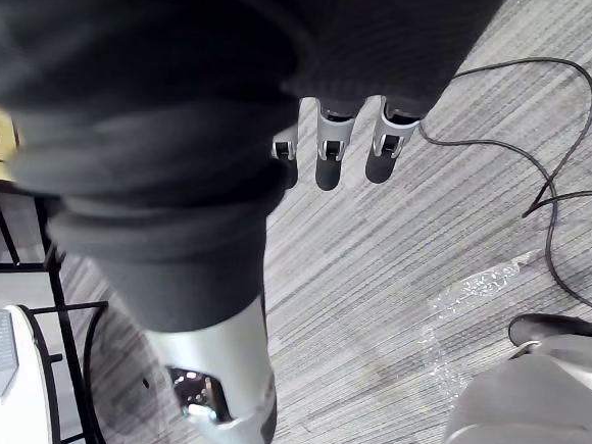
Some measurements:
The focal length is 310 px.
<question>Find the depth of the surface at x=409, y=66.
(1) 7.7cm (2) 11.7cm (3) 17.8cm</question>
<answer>1</answer>
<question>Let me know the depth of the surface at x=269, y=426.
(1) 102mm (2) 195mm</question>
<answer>1</answer>
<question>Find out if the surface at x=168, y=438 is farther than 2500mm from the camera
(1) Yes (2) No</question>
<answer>2</answer>
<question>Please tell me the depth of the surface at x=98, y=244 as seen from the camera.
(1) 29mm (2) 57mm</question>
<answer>2</answer>
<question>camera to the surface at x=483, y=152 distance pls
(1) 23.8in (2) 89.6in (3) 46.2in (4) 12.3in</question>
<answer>1</answer>
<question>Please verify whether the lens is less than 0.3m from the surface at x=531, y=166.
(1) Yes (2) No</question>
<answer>2</answer>
